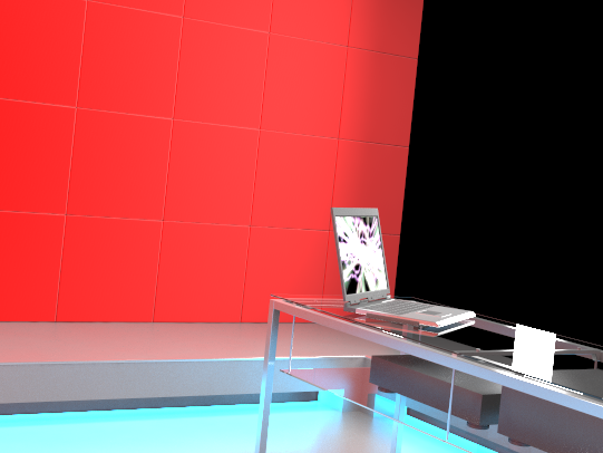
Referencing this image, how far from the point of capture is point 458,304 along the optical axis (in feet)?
17.2

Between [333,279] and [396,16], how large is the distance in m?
1.50

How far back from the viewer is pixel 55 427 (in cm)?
376

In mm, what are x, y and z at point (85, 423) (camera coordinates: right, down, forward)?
(-845, 767, 3866)

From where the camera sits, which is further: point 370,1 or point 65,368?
point 370,1

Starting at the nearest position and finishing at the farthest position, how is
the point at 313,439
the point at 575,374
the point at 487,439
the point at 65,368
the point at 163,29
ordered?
1. the point at 575,374
2. the point at 487,439
3. the point at 65,368
4. the point at 313,439
5. the point at 163,29

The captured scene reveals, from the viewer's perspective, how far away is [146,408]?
13.7 feet

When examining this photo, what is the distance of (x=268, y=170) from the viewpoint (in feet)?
16.8

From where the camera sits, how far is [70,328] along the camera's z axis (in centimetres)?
445

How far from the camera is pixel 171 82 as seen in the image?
4.75 m

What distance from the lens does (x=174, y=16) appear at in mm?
4723

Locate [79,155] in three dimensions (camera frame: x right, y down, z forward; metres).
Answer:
(-1.03, -0.33, 4.53)

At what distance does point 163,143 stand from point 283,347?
1138mm

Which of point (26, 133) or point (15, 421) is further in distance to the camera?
point (26, 133)

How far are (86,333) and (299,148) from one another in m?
1.54

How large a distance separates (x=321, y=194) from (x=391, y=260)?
0.62 m

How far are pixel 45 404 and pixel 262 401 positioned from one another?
1.33 meters

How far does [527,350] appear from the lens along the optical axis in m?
2.45

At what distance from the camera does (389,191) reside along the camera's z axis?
5577 millimetres

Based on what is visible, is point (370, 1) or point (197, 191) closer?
point (197, 191)

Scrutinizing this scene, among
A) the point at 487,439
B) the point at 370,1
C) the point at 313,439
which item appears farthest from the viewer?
the point at 370,1

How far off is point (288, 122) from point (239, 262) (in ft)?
2.55

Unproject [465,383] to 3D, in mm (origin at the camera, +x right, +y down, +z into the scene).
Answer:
(415, 396, 2576)
